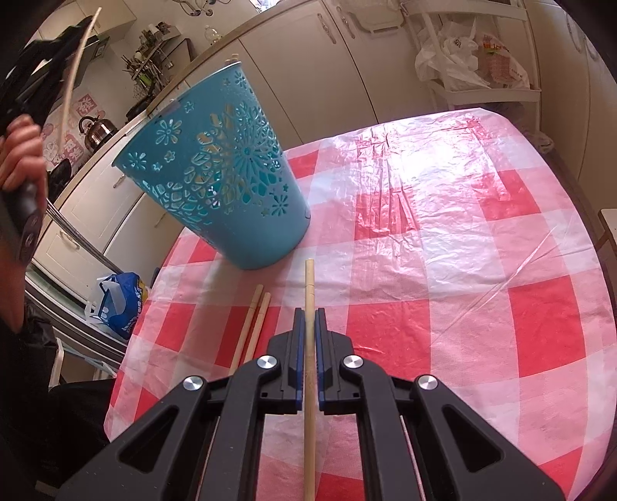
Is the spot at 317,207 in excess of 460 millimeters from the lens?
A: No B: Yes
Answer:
A: No
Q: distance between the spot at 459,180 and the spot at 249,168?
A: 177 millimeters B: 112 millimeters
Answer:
A: 177 millimeters
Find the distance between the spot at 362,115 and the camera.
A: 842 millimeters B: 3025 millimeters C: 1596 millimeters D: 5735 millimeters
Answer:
A: 842 millimeters
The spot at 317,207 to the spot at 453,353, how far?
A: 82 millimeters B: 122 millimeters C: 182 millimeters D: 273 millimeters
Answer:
C: 182 millimeters
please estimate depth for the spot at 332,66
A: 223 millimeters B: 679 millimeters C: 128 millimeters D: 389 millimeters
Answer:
B: 679 millimeters
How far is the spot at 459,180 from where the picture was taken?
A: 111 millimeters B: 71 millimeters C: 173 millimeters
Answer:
C: 173 millimeters
